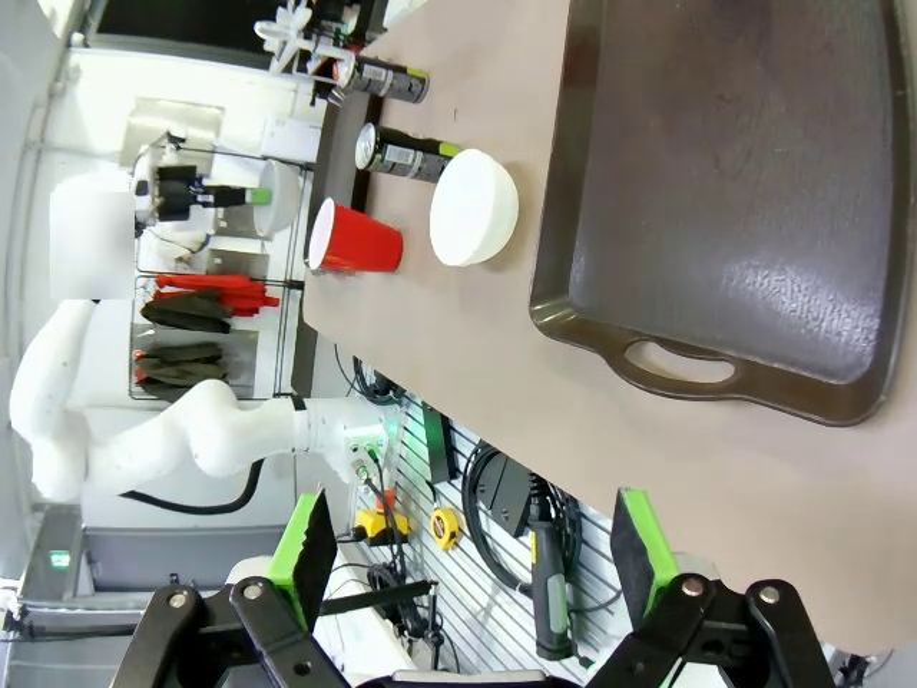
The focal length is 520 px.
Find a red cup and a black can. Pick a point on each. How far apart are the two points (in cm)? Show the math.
Red cup: pixel (351, 242), depth: about 65.0 cm
Black can: pixel (390, 151), depth: about 52.7 cm
Difference across the image: about 9.9 cm
Depth difference = 65.0 - 52.7 = 12.3 cm
Straight-line distance = sqrt(difference across the image^2 + depth difference^2) = sqrt(9.9^2 + 12.3^2) = 15.8 cm
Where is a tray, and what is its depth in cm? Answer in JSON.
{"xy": [727, 215], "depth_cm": 29.2}
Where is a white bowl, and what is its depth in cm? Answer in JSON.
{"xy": [476, 197], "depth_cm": 45.8}
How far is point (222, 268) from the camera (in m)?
3.82
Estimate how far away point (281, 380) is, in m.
4.35
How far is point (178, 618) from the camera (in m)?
0.08
